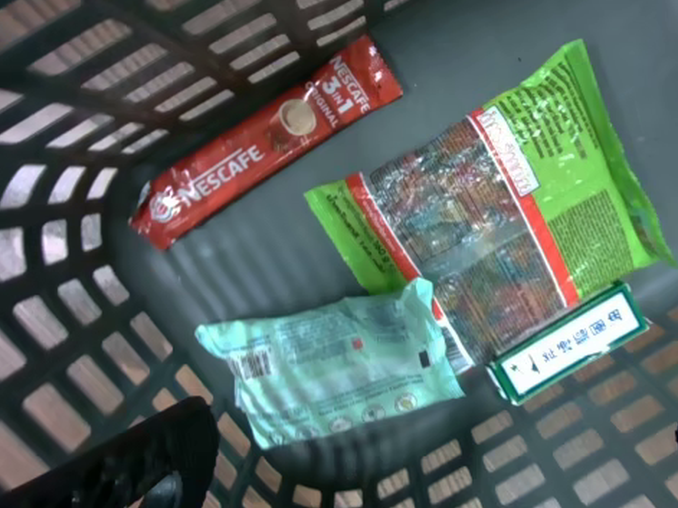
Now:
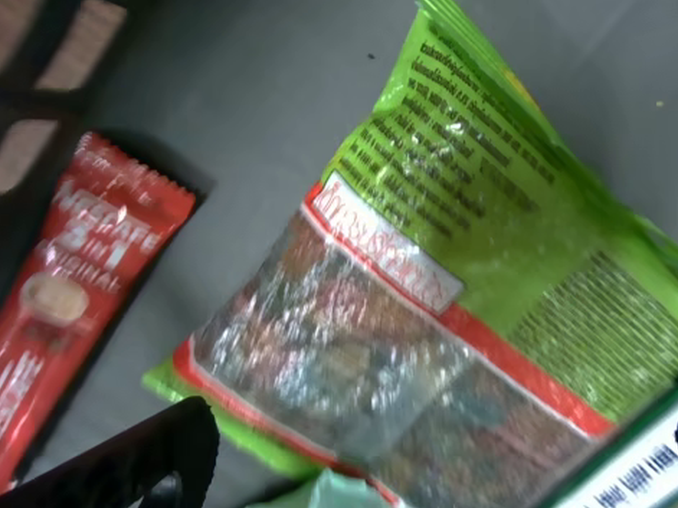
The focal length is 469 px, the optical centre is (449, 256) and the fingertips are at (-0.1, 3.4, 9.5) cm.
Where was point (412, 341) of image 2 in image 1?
[499, 210]
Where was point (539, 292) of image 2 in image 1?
[571, 204]
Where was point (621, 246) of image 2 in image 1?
[613, 194]
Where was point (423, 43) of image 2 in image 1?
[560, 62]
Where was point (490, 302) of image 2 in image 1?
[547, 200]
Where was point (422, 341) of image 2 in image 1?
[504, 212]
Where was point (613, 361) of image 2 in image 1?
[592, 258]
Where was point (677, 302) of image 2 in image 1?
[630, 234]
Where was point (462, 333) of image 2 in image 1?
[527, 213]
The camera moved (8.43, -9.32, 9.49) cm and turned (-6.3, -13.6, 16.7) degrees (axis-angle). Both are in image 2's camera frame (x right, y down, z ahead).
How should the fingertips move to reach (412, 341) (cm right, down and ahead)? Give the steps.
In image 1: (499, 210)
Lens distortion: small
Corrected for the turn = (499, 210) rotated by (6.3, 13.6, -16.7) degrees = (593, 123)
Shift in y = 123 - 341 = -218 px
Pixels from centre = 123 - 256 = -133 px
Depth = (focal length × move down - pixels from centre × move ahead) / shift = (469 × (-9.32) - (-133) × 9.49) / (-218) = (-4371.08 - (-1262.17)) / (-218) = -3108.91 / (-218) = 14.3 cm
Right of the camera = (x - centre x) × depth / focal length = (412 - 449) × 14.3 / 469 = -1.1 cm
Down from the camera = (y - centre y) × depth / focal length = (341 - 256) × 14.3 / 469 = 2.6 cm
From the fingertips = (right, down, depth) - fingertips = (-1.1, 2.6, 14.3) - (-0.1, 3.4, 9.5) = (-1.0, -0.8, 4.8) cm
Between the fingers? no
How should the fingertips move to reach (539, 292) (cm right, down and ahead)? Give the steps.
In image 1: (571, 204)
Lens distortion: small
Corrected for the turn = (571, 204) rotated by (6.3, 13.6, -16.7) degrees = (672, 89)
Shift in y = 89 - 292 = -203 px
Pixels from centre = 89 - 256 = -167 px
Depth = (focal length × move down - pixels from centre × move ahead) / shift = (469 × (-9.32) - (-167) × 9.49) / (-203) = (-4371.08 - (-1584.83)) / (-203) = -2786.25 / (-203) = 13.7 cm
Right of the camera = (x - centre x) × depth / focal length = (539 - 449) × 13.7 / 469 = 2.6 cm
Down from the camera = (y - centre y) × depth / focal length = (292 - 256) × 13.7 / 469 = 1.1 cm
From the fingertips = (right, down, depth) - fingertips = (2.6, 1.1, 13.7) - (-0.1, 3.4, 9.5) = (2.7, -2.3, 4.2) cm
Between the fingers? no
